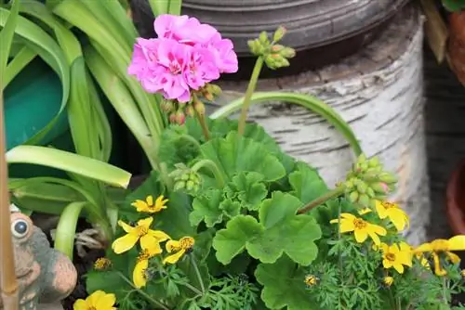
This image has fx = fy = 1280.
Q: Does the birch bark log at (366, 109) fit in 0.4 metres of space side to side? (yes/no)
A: Yes.
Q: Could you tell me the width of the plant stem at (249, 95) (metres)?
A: Best guess: 0.005 metres.
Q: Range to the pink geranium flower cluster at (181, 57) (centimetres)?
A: 99.3 centimetres.
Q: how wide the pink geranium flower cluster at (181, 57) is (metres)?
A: Something like 0.083 metres.
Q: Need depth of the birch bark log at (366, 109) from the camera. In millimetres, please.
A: Its depth is about 1277 millimetres.
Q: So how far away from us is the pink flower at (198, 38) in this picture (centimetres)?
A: Roughly 100.3 centimetres from the viewpoint.
